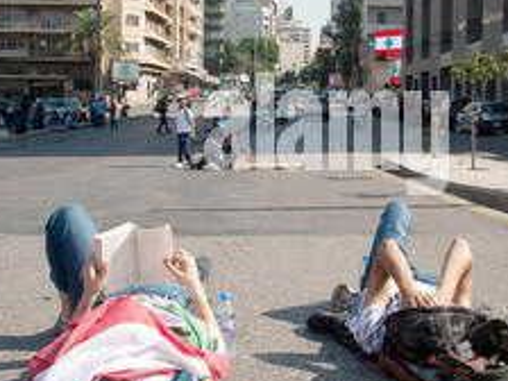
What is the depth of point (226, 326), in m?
5.242
